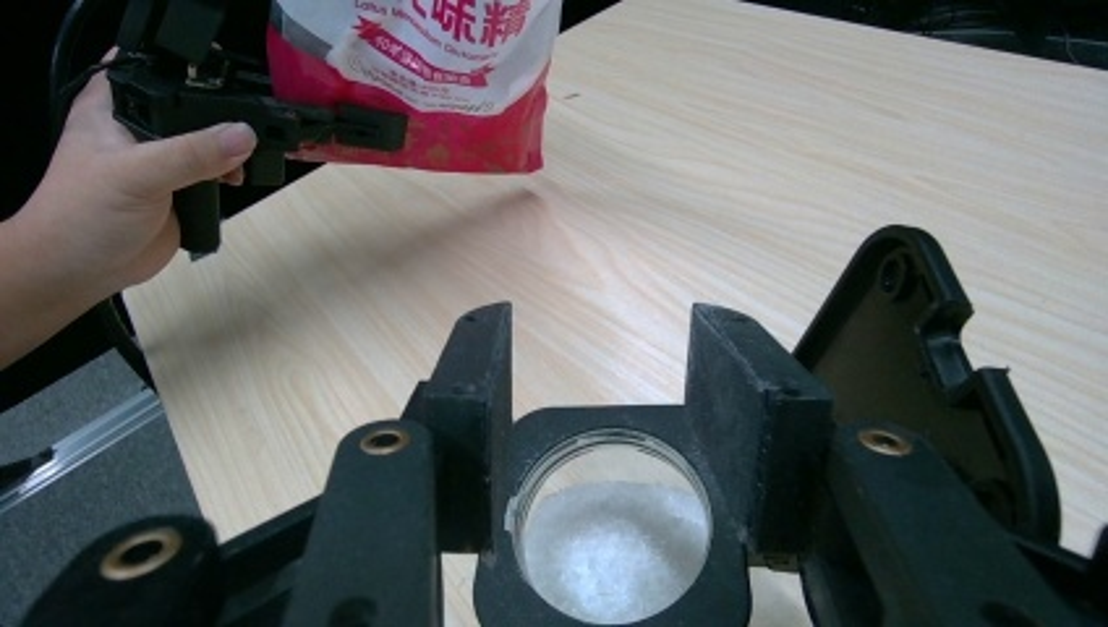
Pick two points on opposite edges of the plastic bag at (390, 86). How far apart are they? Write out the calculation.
Actual span: about 14.9 cm
Edge pixels: (273, 86), (544, 86)
Apparent span = 544 - 273 = 271 px
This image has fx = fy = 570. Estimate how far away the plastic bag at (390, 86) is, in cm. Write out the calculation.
Distance from the camera = focal length * actual span / apparent span = 570 * 14.9 / 271 = 31.3 cm
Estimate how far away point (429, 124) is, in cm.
32.9
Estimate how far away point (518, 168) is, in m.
0.38
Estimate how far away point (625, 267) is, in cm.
34.3
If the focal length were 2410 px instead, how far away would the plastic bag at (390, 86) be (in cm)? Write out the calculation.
Distance from the camera = focal length * actual span / apparent span = 2410 * 14.9 / 271 = 132.5 cm
